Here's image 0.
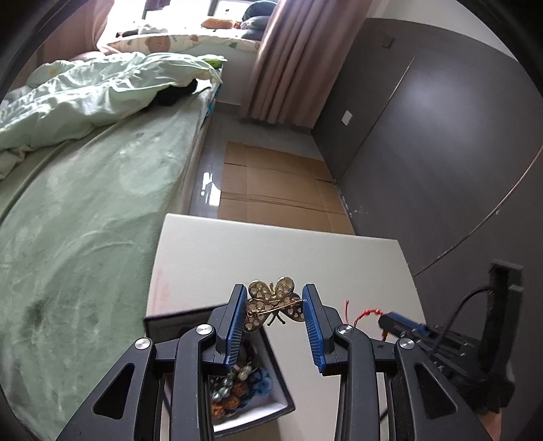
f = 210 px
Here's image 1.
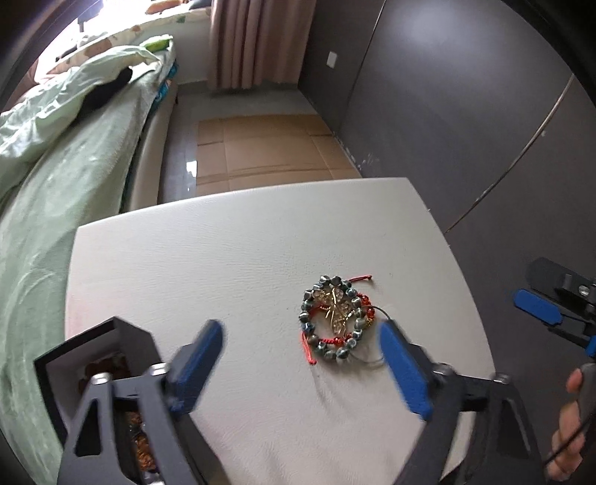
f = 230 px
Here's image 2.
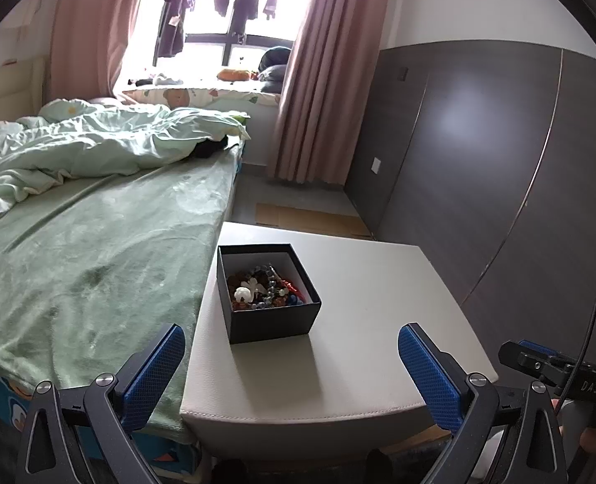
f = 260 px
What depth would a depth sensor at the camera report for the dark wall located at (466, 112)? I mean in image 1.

Approximately 15.0in.

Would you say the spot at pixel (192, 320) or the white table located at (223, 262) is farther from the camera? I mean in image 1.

The white table located at (223, 262) is the farther one.

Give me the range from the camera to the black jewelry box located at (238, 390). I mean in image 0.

Roughly 5.9in.

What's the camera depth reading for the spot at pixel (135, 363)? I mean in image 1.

Estimated at 3.7in.

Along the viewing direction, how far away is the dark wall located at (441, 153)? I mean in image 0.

The dark wall located at (441, 153) sits about 20.6in away.

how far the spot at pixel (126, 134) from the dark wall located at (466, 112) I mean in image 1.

Straight line: 31.5in.

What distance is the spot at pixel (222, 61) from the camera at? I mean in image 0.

Estimated at 31.3in.

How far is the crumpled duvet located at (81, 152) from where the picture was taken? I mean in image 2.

Somewhere near 19.4in.

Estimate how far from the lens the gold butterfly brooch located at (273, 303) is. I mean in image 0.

The camera is 4.6in from the gold butterfly brooch located at (273, 303).

